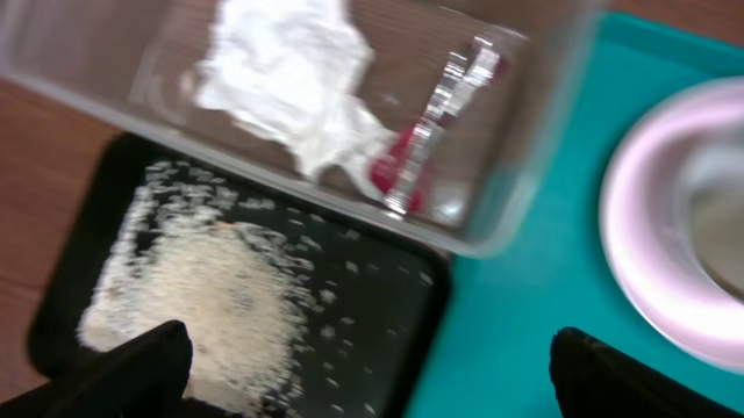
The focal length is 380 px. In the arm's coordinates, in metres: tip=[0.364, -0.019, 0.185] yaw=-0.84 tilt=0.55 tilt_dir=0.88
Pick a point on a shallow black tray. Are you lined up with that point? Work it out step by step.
Shallow black tray: pixel (393, 307)
Going straight down, the gripper lands at: (394, 276)
Offset right in the image ≈ 0.000 m
Offset up in the image ≈ -0.023 m
Image right, in the arm's axes = (cos(yaw), sin(yaw)) = (cos(-0.84), sin(-0.84)) = (0.667, -0.745)
Image up, in the arm's axes = (-sin(yaw), cos(yaw)) = (0.745, 0.667)
Move = offset right × image right + offset up × image up = 0.000 × (0.667, -0.745) + (-0.023) × (0.745, 0.667) = (-0.017, -0.015) m
New position = tip + move = (0.364, -0.019) + (-0.017, -0.015) = (0.347, -0.034) m
Distance to move = √((-0.017)² + (-0.015)²) = 0.023 m
Lined up (within 0.02 m)? 0.023 ≥ 0.02, so no
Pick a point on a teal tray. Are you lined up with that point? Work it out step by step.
Teal tray: pixel (530, 292)
Going straight down, the gripper lands at: (394, 276)
Offset right in the image ≈ 0.099 m
Offset up in the image ≈ -0.009 m
Image right, in the arm's axes = (cos(yaw), sin(yaw)) = (cos(-0.84), sin(-0.84)) = (0.667, -0.745)
Image up, in the arm's axes = (-sin(yaw), cos(yaw)) = (0.745, 0.667)
Move = offset right × image right + offset up × image up = 0.099 × (0.667, -0.745) + (-0.009) × (0.745, 0.667) = (0.059, -0.080) m
New position = tip + move = (0.364, -0.019) + (0.059, -0.080) = (0.423, -0.099) m
Distance to move = √(0.059² + (-0.080)²) = 0.099 m
Lined up (within 0.02 m)? 0.099 ≥ 0.02, so no
